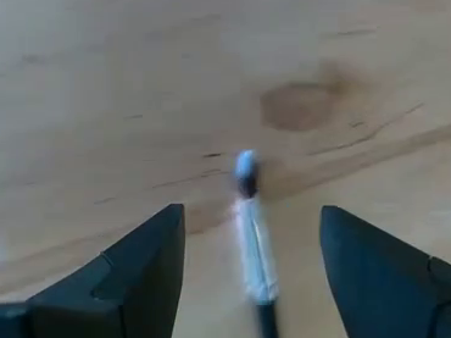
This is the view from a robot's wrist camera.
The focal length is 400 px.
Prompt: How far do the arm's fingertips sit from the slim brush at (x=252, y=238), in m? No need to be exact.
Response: 0.03 meters

